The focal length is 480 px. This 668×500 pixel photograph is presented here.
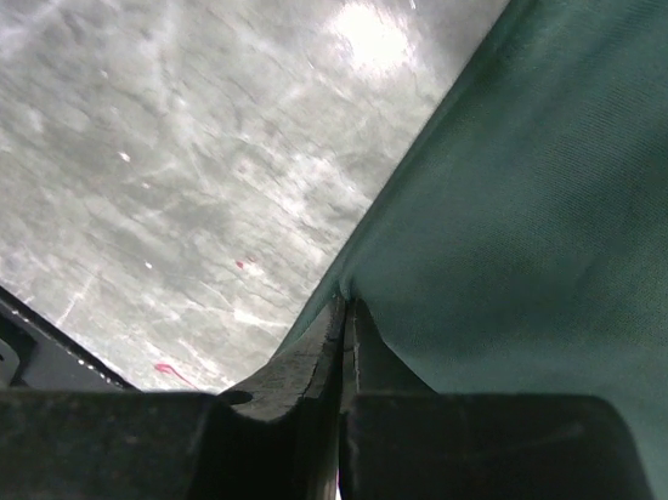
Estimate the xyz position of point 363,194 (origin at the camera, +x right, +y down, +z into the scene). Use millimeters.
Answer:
(9, -16, 137)

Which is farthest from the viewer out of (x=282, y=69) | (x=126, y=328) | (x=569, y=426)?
(x=126, y=328)

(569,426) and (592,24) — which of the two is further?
(592,24)

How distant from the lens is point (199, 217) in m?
0.164

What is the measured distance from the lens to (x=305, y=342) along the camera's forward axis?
0.106m

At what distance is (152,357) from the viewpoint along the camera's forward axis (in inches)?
8.62

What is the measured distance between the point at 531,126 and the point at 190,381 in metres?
0.179

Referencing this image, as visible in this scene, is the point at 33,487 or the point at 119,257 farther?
the point at 119,257

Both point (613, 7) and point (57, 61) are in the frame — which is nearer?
point (613, 7)

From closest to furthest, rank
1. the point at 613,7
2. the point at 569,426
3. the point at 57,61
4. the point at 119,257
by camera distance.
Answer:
the point at 569,426 → the point at 613,7 → the point at 57,61 → the point at 119,257

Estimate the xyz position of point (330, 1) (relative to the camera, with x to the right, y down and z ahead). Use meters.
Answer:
(-0.001, -0.059, 0.113)

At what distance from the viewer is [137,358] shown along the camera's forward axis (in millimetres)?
224

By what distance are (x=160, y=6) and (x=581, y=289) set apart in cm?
13.7

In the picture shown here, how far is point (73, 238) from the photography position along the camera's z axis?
0.632 feet

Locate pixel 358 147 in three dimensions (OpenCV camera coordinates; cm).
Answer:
(0.7, -2.8, 13.0)

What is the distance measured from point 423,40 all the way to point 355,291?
3.10 inches

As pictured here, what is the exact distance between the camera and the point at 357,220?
5.60 inches

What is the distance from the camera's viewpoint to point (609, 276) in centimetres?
12.3

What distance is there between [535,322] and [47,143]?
0.171m

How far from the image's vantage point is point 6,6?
0.477 feet

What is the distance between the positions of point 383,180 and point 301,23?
45 millimetres

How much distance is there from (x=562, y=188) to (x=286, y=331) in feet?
0.356

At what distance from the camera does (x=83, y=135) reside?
16.2 centimetres
